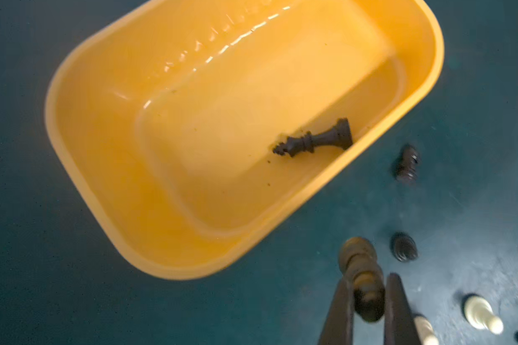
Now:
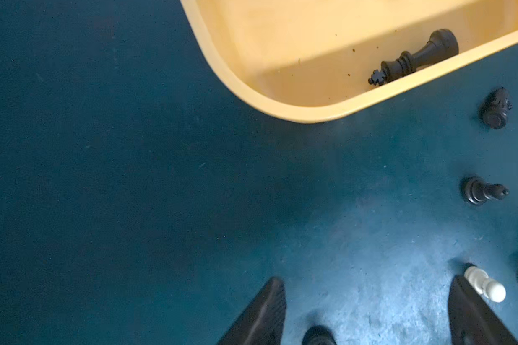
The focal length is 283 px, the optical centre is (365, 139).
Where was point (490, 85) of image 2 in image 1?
[399, 146]
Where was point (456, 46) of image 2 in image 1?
[349, 138]
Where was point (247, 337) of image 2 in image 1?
on the gripper
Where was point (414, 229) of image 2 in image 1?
hidden
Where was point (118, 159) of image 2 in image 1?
[99, 320]
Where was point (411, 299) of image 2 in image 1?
out of view
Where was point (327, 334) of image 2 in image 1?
out of view
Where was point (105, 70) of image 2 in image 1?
[75, 251]
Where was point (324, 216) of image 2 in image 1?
[275, 314]
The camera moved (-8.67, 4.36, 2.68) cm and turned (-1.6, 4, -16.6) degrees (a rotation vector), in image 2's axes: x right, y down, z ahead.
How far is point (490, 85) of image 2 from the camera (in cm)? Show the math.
Match in image 1: (399, 146)
Lens distortion: small
With the camera's turn undone = (399, 146) rotated by (1.6, -4, 16.6) degrees = (377, 145)
Parallax in x = 377 - 490 = -113 px
Pixels from centre = 377 - 365 = 12 px
Depth = (focal length * move right - pixels from centre * move ahead) / parallax = (283 * (-8.67) - 12 * 2.68) / (-113) = (-2453.61 - 32.16) / (-113) = -2485.77 / (-113) = 22.0 cm
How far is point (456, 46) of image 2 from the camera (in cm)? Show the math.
Match in image 1: (349, 138)
Lens distortion: small, but non-square pixels can throw off triangulation
Depth by eye: about 19.1 cm
